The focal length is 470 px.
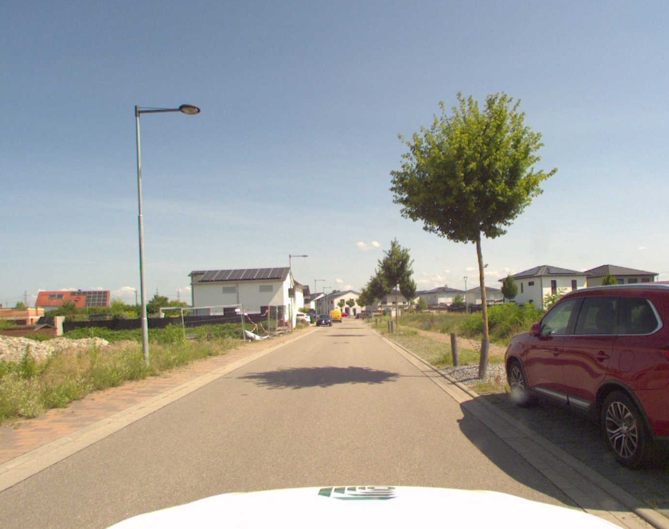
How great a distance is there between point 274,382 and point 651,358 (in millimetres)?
7487

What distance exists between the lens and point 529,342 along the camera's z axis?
6.19 metres

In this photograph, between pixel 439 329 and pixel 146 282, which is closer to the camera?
pixel 146 282

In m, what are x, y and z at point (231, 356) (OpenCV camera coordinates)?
(-3.44, 3.08, 15.89)

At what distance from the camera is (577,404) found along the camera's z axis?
4.98m

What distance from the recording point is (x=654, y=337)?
3782 mm

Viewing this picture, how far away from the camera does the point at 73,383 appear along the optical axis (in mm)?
8212

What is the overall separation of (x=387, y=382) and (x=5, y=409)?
6.42 m

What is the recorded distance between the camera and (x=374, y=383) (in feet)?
31.1

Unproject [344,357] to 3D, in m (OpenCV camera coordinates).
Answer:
(0.36, 2.99, 15.20)

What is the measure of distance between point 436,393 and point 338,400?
1.79 m

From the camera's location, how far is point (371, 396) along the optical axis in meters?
7.99

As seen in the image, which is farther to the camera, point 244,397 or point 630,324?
point 244,397

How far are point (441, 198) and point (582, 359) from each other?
234 inches

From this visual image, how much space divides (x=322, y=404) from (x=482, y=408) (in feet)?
8.11

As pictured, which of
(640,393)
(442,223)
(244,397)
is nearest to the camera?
(640,393)

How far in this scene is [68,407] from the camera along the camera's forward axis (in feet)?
24.8

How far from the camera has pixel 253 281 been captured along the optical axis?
58.0m

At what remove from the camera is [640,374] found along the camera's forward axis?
150 inches

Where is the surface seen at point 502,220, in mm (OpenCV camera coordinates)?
(3655, -925, 10239)

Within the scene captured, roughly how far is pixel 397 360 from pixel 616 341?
9812 millimetres

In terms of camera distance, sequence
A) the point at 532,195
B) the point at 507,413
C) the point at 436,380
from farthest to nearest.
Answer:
the point at 532,195 > the point at 436,380 > the point at 507,413
